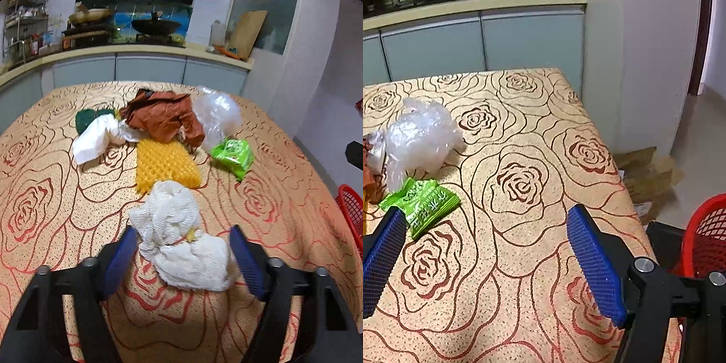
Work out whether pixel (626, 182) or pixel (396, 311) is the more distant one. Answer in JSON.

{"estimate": "pixel (626, 182)"}

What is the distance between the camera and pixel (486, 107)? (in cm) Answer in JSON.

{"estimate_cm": 40.8}

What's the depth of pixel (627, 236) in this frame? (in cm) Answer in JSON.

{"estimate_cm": 24.6}

